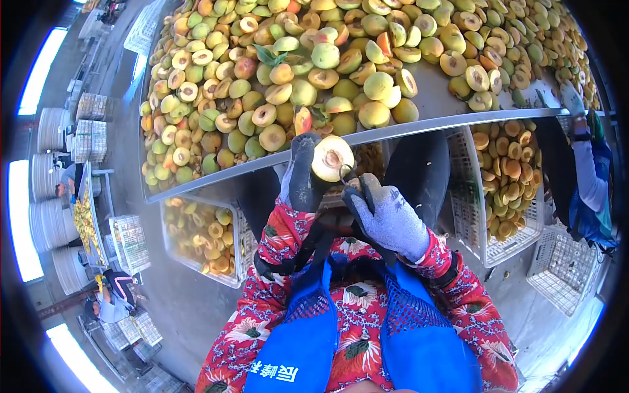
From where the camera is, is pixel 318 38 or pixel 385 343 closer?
pixel 385 343

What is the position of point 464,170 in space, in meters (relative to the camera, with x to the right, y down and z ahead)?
(0.491, -0.062, 0.541)

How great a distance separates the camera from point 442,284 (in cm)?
25.8

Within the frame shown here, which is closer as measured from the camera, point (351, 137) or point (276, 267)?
point (276, 267)

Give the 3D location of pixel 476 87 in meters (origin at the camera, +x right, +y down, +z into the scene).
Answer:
(0.349, -0.224, 0.297)

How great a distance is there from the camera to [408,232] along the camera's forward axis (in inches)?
9.56

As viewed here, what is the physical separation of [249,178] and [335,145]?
296mm

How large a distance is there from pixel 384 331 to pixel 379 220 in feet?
0.486

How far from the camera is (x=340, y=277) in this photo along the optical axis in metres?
0.378

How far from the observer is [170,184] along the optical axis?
1.756ft

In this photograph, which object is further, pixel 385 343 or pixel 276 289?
pixel 276 289

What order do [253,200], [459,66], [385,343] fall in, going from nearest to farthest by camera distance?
[385,343] → [459,66] → [253,200]

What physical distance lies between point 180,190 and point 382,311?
579 millimetres

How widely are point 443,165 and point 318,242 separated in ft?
1.144

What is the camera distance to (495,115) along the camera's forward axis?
28.7 centimetres

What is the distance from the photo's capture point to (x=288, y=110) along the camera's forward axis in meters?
0.417

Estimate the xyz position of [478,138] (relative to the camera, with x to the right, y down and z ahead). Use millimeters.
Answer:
(506, -158, 472)

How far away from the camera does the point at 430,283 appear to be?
0.893 feet

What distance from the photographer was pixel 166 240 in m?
0.825

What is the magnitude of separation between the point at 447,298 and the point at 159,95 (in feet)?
2.825

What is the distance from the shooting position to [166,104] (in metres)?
0.405

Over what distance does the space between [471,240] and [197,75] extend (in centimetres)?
105.3

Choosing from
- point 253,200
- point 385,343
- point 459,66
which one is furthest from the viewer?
point 253,200
